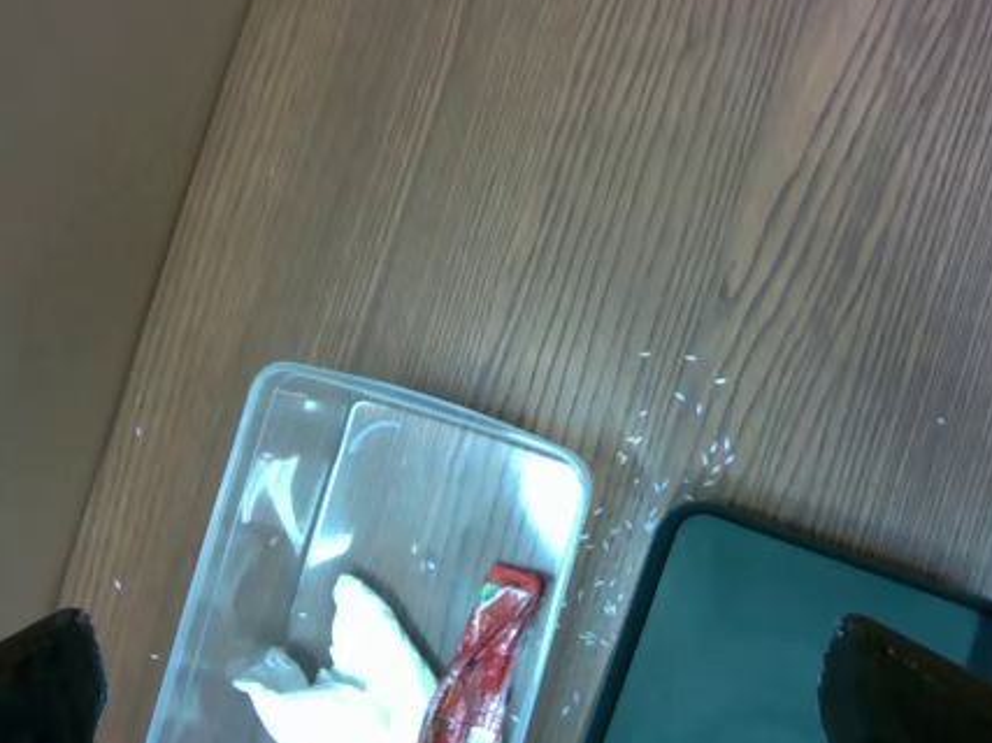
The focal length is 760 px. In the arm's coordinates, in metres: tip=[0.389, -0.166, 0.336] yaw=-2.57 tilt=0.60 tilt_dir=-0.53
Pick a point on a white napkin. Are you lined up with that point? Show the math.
White napkin: at (342, 720)
Spot straight below the gripper: (641, 495)
Gap right in the image ~ -0.162 m
Gap up in the image ~ -0.126 m
Image right, in the arm's axes = (cos(yaw), sin(yaw)) = (cos(-2.57), sin(-2.57)) = (-0.841, -0.541)
Image up, in the arm's axes = (-sin(yaw), cos(yaw)) = (0.541, -0.841)
Move = gap right * image right + gap up * image up = -0.162 * (-0.841, -0.541) + (-0.126) * (0.541, -0.841) = (0.068, 0.194) m
New position = tip + move = (0.389, -0.166) + (0.068, 0.194) = (0.457, 0.028) m
Distance to move = sqrt(0.068**2 + 0.194**2) = 0.206 m
Lined up (within 0.02 m)? 0.206 >= 0.02, so no
